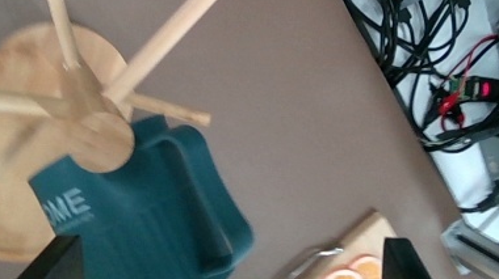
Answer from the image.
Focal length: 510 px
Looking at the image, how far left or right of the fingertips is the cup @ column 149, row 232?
0.037 m left
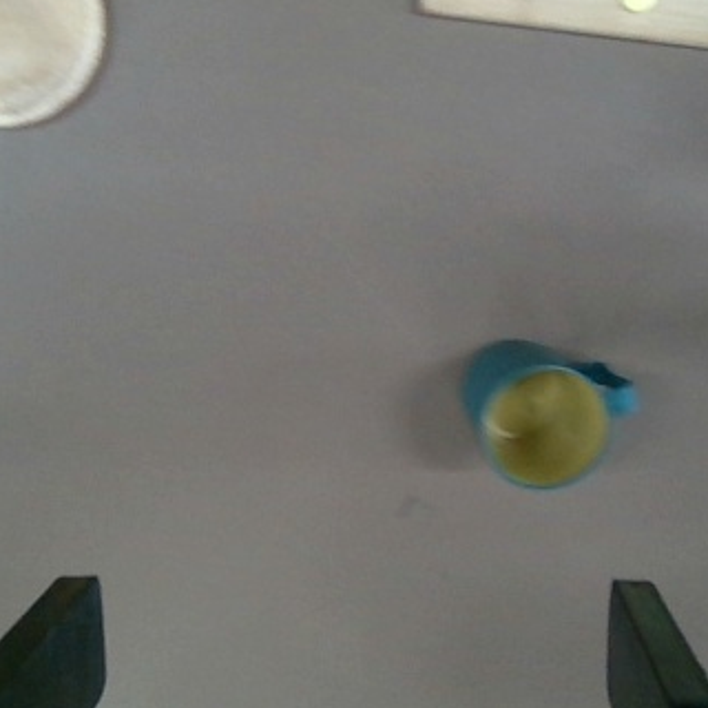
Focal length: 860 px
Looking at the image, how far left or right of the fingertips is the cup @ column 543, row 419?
0.101 m right
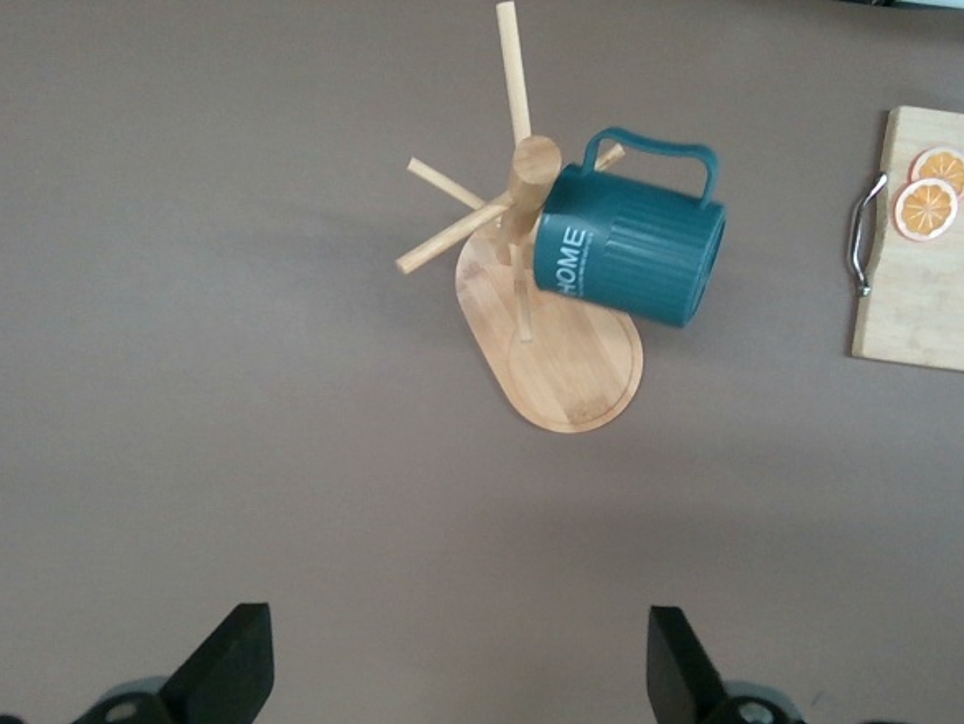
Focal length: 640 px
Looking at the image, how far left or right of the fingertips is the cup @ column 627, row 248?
0.074 m right
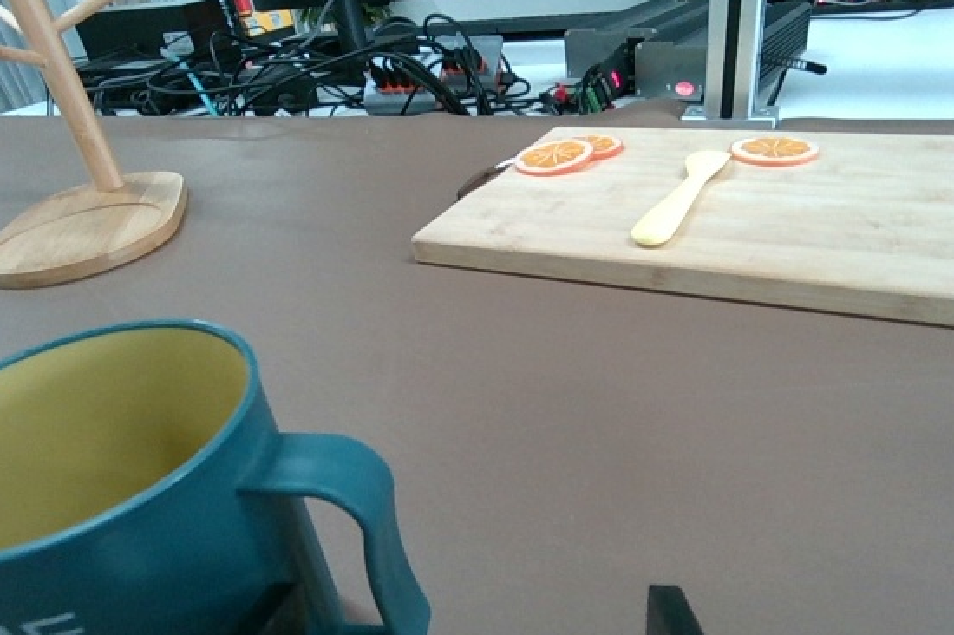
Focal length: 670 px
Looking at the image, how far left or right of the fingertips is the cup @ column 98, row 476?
0.108 m left
